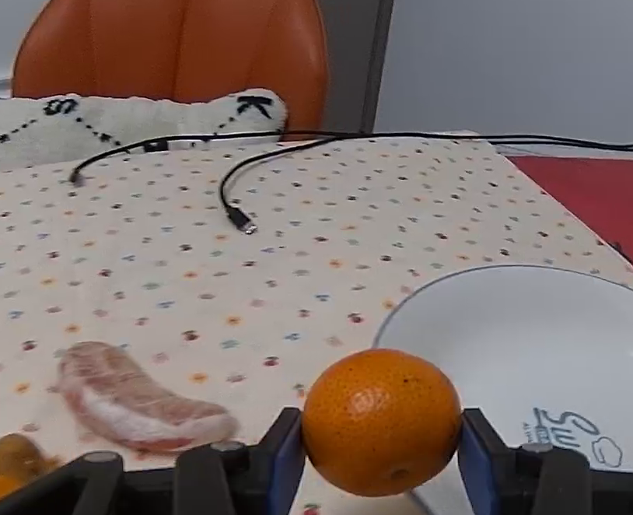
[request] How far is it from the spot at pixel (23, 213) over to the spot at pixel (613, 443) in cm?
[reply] 40.4
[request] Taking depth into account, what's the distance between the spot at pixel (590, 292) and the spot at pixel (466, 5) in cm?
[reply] 126.1
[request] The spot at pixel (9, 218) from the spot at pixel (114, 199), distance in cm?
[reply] 8.2
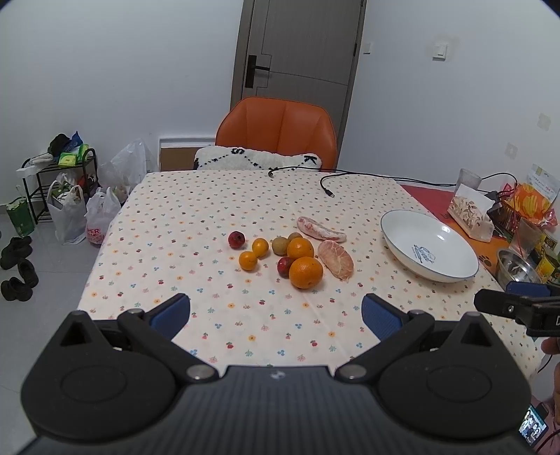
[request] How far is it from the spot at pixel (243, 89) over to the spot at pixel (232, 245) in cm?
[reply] 155.4
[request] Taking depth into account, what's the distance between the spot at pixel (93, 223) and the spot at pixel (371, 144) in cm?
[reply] 180.4
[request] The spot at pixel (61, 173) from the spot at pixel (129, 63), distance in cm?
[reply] 88.2
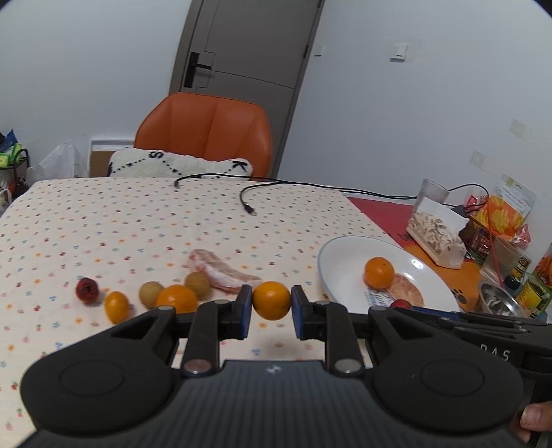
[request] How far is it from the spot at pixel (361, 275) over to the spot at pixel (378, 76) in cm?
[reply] 113.8
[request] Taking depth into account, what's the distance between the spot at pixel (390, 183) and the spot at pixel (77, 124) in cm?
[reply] 181.3
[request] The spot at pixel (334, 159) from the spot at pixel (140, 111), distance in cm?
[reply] 122.3
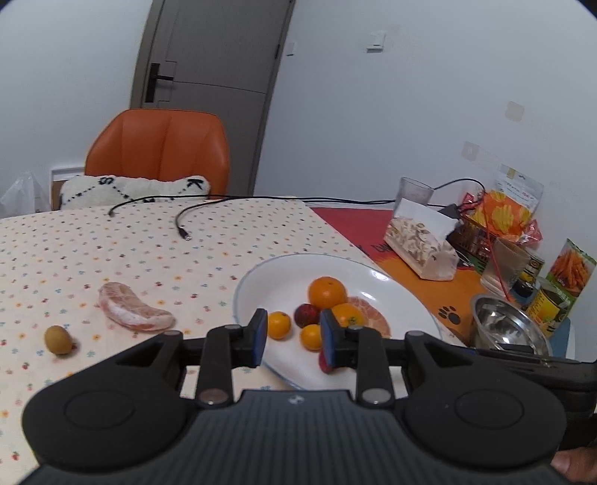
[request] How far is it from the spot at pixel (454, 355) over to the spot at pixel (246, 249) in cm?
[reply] 33.9
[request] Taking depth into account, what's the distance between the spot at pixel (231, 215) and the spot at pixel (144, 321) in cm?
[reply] 30.4
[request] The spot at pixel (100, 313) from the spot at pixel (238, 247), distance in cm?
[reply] 21.3
